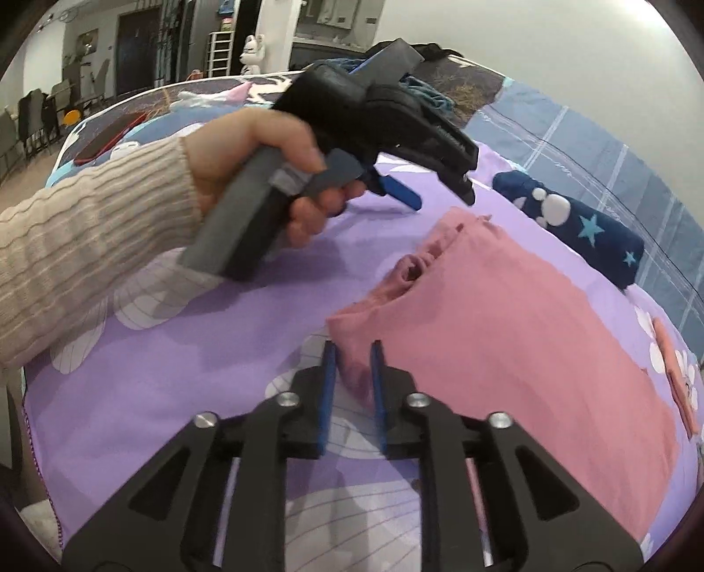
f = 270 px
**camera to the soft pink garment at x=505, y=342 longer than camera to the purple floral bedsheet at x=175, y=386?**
Yes

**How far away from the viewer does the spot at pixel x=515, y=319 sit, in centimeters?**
The spot at pixel x=515, y=319 sits about 17.9 centimetres away.

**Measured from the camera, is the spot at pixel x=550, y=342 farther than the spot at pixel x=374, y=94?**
Yes

